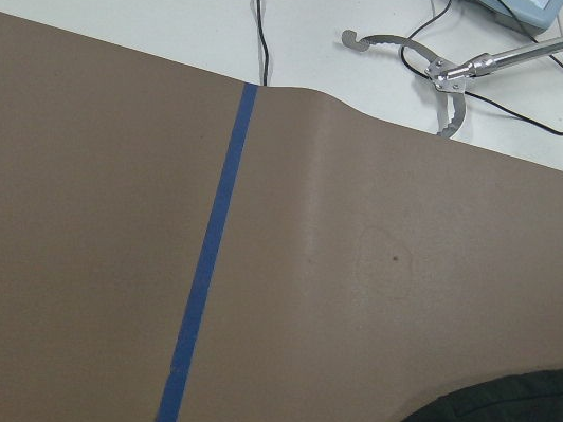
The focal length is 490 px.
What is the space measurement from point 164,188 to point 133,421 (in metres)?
0.14

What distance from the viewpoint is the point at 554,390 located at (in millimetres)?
301

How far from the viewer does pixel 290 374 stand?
0.28m

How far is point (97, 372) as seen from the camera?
0.26 meters

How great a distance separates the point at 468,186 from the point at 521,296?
0.09m

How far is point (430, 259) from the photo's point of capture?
13.12 inches

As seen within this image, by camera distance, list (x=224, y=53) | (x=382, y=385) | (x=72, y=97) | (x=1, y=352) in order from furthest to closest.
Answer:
(x=224, y=53) > (x=72, y=97) > (x=382, y=385) > (x=1, y=352)

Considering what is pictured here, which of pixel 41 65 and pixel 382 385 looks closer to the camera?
pixel 382 385

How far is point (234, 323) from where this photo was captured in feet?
0.94

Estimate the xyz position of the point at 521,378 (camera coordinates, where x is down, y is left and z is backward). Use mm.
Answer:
(105, -150, -305)

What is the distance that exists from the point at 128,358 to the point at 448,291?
0.663 feet

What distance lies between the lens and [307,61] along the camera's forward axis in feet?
1.78

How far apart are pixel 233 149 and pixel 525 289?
0.23 meters

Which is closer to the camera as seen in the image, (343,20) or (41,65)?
(41,65)

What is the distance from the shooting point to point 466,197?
1.198 ft

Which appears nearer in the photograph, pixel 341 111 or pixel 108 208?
pixel 108 208

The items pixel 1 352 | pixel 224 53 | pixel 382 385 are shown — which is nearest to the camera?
pixel 1 352

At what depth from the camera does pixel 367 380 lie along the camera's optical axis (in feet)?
0.94

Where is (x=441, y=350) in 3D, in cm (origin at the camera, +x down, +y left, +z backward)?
(8.7, -10.0, -30.5)

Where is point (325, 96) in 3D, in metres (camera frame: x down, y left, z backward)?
(-0.088, -0.034, -0.375)

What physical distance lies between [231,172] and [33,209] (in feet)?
0.39

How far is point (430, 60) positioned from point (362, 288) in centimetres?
35.7

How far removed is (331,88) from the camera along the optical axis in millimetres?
533
